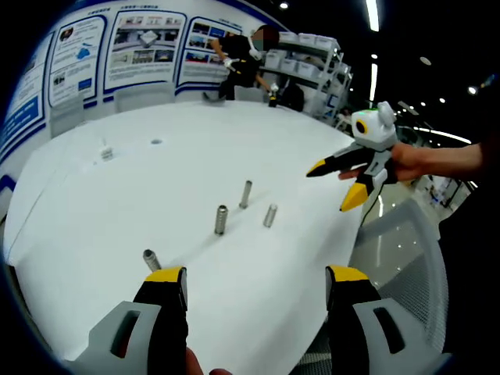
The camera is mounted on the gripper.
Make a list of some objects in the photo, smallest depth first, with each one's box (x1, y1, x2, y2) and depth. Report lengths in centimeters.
- gray mesh chair: [114, 83, 175, 112]; 71.2 cm
- gray mesh chair: [234, 86, 265, 102]; 150.4 cm
- white storage box: [298, 62, 320, 79]; 193.4 cm
- white storage box: [281, 59, 298, 73]; 205.4 cm
- white storage box: [265, 52, 281, 70]; 211.5 cm

